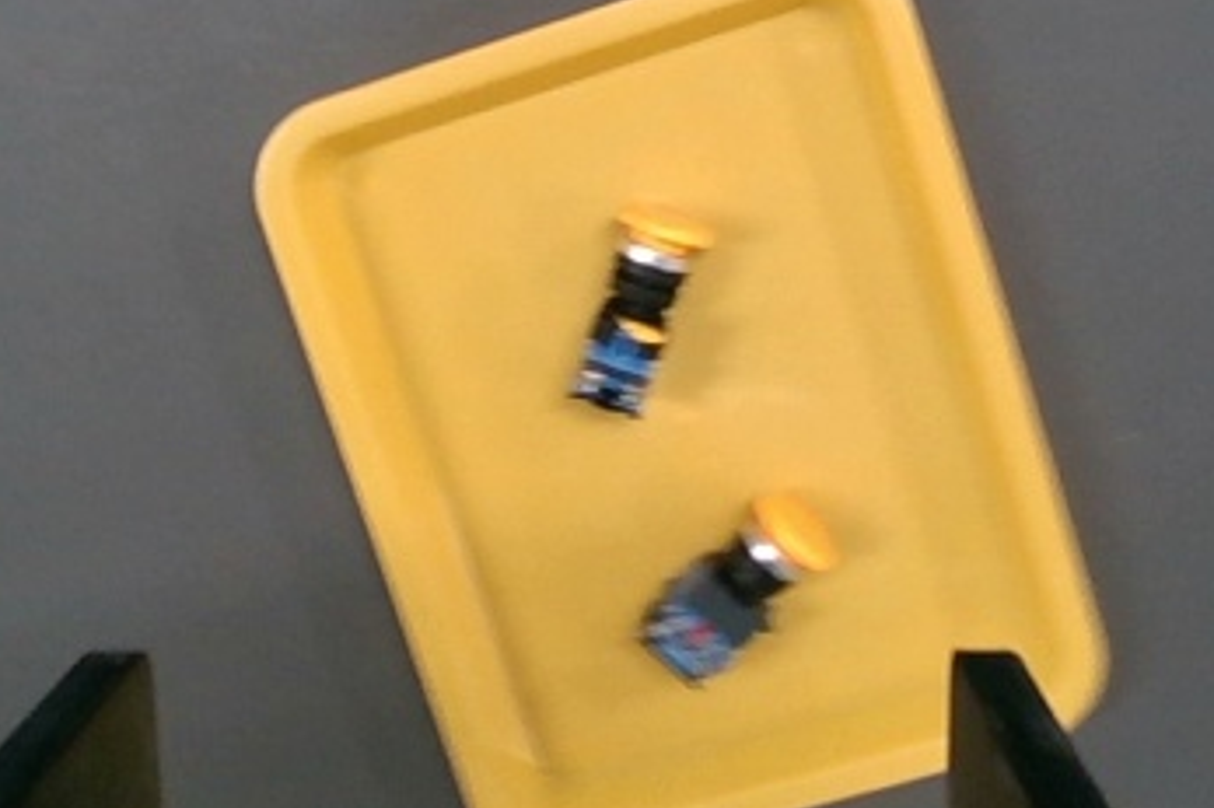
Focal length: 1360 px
As the frame is displayed, does the yellow tray seen at <757, 96> sit down or up from the orange-yellow cap seen at <788, 522>?
[A] down [B] up
Answer: B
With fingers that open to 0.1 meters, is the yellow tray seen at <757, 96> narrow enough for the gripper to close around it?
[A] No [B] Yes
Answer: A
